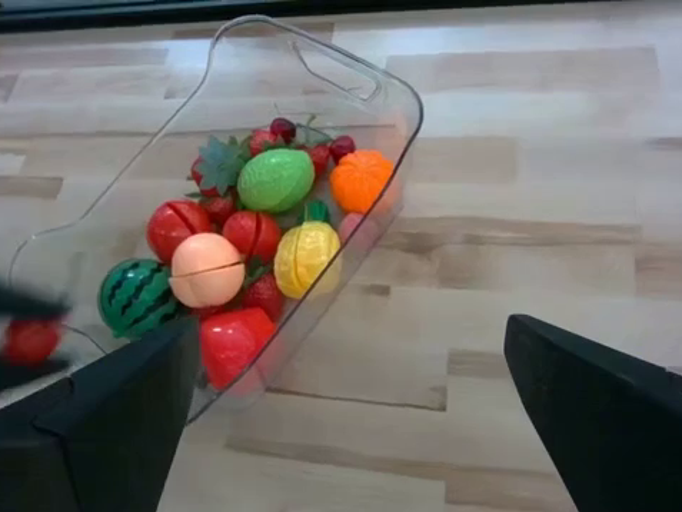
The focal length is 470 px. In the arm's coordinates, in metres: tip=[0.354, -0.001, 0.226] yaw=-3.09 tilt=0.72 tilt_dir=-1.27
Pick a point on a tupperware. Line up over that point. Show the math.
Tupperware: pixel (295, 86)
Where the gripper would land: (408, 389)
Gap right in the image ≈ -0.090 m
Gap up in the image ≈ 0.274 m
Image right, in the arm's axes = (cos(yaw), sin(yaw)) = (cos(-3.09), sin(-3.09)) = (-0.999, -0.052)
Image up, in the arm's axes = (-sin(yaw), cos(yaw)) = (0.052, -0.999)
Move = gap right × image right + gap up × image up = -0.090 × (-0.999, -0.052) + 0.274 × (0.052, -0.999) = (0.104, -0.269) m
Target = tip + move = (0.354, -0.001) + (0.104, -0.269) = (0.458, -0.270) m
Length of the move = √(0.104² + (-0.269)²) = 0.288 m
Lined up to begin with (within 0.02 m)? 0.288 ≥ 0.02, so no
